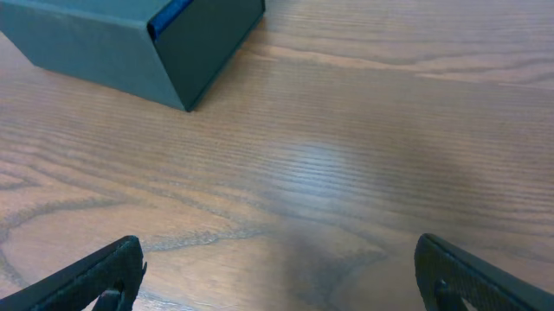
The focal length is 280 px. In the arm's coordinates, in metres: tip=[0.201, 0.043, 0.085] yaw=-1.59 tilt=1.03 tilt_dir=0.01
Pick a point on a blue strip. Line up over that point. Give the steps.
Blue strip: pixel (173, 12)
Spot straight below the gripper: (282, 298)
Gap right in the picture: about -0.075 m
Gap up in the picture: about 0.178 m
Picture right, in the arm's axes = (cos(yaw), sin(yaw)) = (cos(-1.59), sin(-1.59)) = (-0.019, -1.000)
Picture up, in the arm's axes = (-sin(yaw), cos(yaw)) = (1.000, -0.019)
Move = gap right * picture right + gap up * picture up = -0.075 * (-0.019, -1.000) + 0.178 * (1.000, -0.019) = (0.179, 0.072) m
Goal = tip + move = (0.201, 0.043) + (0.179, 0.072) = (0.380, 0.115) m
Distance to move = sqrt(0.179^2 + 0.072^2) = 0.193 m
Lined up to begin with (within 0.02 m)? 0.193 >= 0.02, so no
